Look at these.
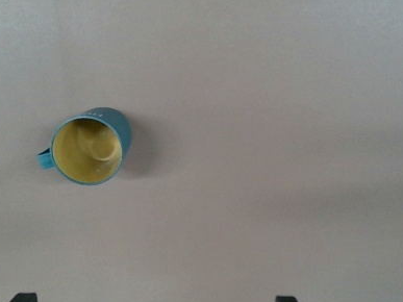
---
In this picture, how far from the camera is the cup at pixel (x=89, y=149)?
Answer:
0.545 metres
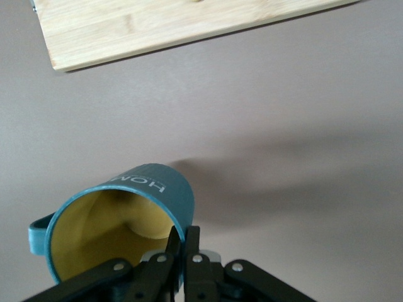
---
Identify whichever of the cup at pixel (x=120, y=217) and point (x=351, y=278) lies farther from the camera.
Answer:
Point (x=351, y=278)
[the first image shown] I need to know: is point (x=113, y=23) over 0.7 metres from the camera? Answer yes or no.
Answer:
No
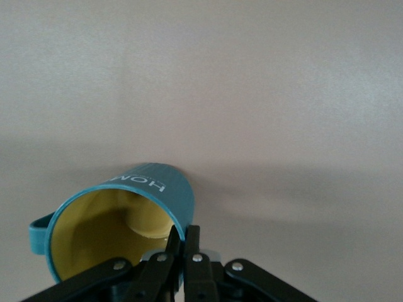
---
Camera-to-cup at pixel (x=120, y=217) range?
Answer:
0.222 metres
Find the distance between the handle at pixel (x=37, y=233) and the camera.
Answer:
0.155 metres
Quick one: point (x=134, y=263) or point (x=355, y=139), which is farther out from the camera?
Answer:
Point (x=355, y=139)
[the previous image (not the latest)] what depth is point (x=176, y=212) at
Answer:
0.146 metres
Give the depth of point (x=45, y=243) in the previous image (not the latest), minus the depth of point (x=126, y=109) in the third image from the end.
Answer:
-0.396 metres
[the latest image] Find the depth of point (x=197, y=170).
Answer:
0.236 metres
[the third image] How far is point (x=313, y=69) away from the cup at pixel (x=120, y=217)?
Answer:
0.224 metres
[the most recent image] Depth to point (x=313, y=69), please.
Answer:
0.224 metres
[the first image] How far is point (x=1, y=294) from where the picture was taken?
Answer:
0.596 metres
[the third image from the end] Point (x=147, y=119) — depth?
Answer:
0.540 metres
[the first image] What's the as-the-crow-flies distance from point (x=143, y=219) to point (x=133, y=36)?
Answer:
0.250 metres
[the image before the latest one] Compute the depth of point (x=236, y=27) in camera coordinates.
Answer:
0.247 metres
